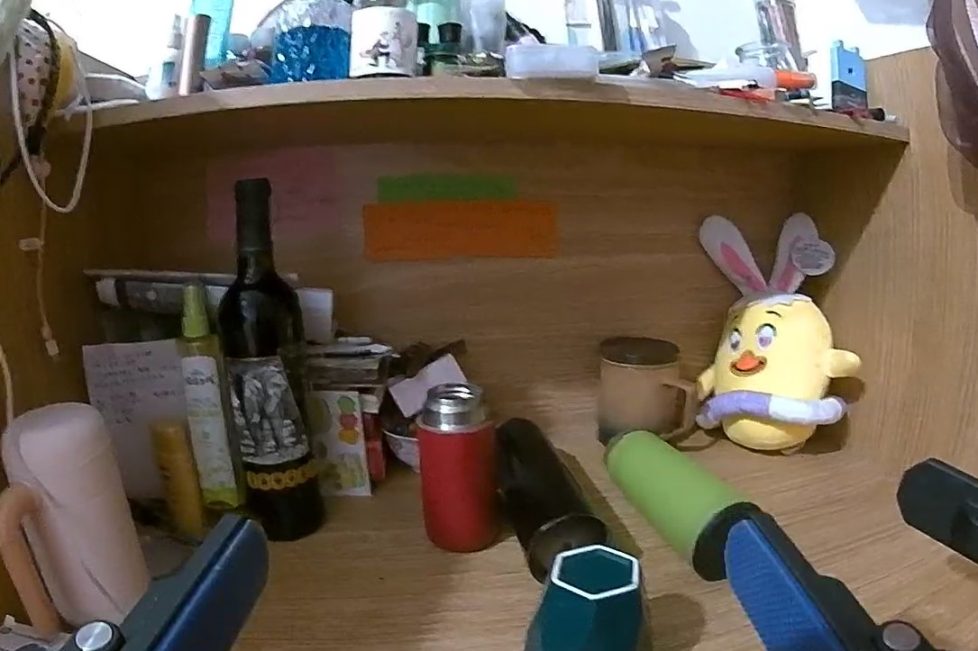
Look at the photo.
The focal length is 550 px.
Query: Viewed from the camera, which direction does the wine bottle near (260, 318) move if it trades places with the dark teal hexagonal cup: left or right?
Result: right
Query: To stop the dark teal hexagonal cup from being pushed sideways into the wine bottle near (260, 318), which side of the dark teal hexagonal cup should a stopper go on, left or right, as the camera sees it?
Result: left
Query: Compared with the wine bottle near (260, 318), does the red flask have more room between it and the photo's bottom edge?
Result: no
